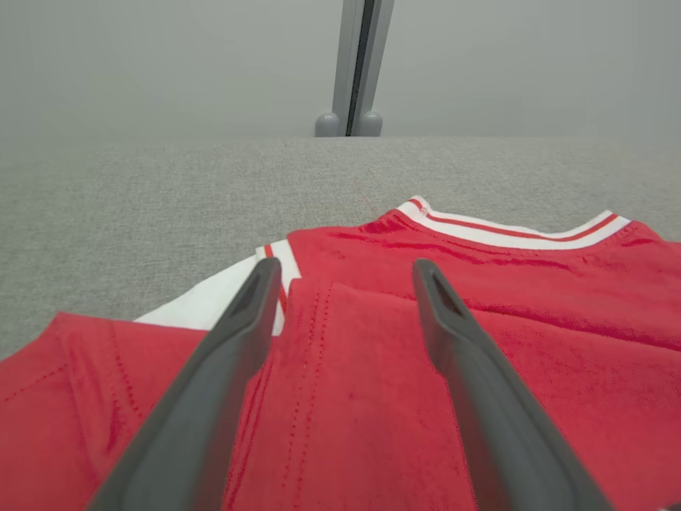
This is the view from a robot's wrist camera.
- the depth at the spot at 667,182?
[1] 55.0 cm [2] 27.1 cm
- [2] 27.1 cm
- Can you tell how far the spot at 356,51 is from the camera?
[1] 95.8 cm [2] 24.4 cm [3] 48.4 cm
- [3] 48.4 cm
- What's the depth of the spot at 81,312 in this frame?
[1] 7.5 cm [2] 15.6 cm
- [2] 15.6 cm
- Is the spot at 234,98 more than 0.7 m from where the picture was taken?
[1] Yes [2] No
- [2] No
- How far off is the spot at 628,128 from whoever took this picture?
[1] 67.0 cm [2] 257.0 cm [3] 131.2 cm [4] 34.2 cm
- [1] 67.0 cm
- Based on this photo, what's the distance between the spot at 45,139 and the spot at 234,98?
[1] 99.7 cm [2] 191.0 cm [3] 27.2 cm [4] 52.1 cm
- [3] 27.2 cm
